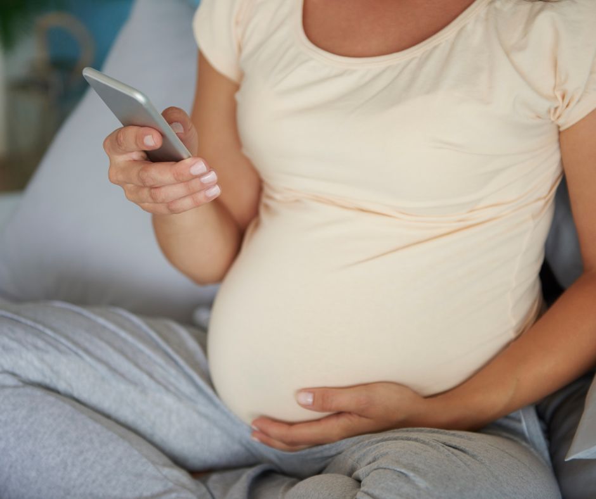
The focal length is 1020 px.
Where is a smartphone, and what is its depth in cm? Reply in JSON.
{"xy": [136, 114], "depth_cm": 92.3}
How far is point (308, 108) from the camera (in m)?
1.115
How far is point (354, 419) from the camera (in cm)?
107.8
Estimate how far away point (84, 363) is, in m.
1.128
